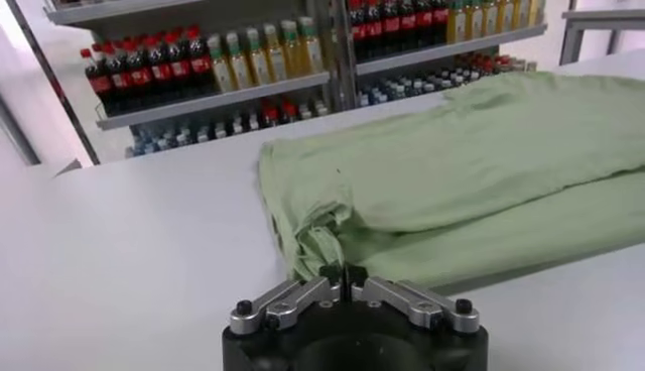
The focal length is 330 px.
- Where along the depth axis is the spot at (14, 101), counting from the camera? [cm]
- 171.1 cm
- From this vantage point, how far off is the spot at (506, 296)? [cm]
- 22.0 cm
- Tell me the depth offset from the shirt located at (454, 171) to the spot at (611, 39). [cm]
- 185.6 cm
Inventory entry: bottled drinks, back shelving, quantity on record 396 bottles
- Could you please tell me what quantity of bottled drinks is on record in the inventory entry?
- 396 bottles
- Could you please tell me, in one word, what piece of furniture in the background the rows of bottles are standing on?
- Shelves
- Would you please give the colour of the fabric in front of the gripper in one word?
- Green
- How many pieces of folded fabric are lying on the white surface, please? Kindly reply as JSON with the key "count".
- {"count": 1}
